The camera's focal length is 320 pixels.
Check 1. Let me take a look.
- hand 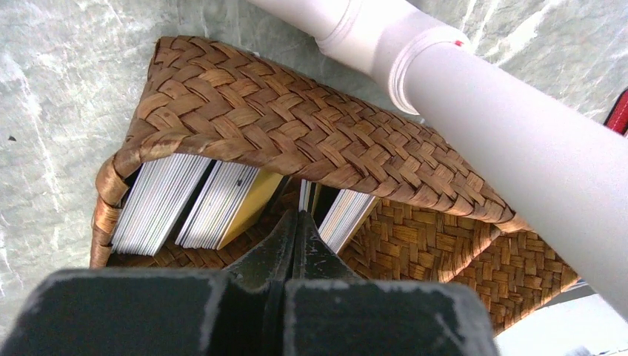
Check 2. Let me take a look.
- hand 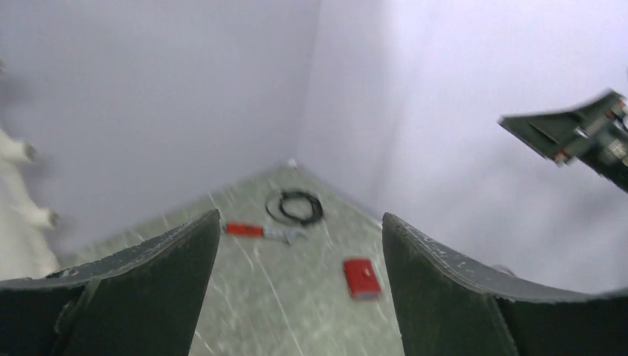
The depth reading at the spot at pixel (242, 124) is 96.4 cm.
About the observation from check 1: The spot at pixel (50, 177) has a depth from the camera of 16.5 cm.
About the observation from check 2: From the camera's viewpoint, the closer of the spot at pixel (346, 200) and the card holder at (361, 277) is the card holder at (361, 277).
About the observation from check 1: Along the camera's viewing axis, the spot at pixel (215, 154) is 8.5 cm out.
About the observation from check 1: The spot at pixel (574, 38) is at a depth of 17.8 cm.
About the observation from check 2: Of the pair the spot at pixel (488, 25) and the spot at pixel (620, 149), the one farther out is the spot at pixel (488, 25).
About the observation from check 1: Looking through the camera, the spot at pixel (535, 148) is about 7.0 cm away.
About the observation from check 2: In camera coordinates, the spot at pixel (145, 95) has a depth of 70.7 cm.
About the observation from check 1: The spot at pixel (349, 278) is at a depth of 7.6 cm.
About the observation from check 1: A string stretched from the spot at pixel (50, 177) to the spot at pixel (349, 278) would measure 17.3 cm.
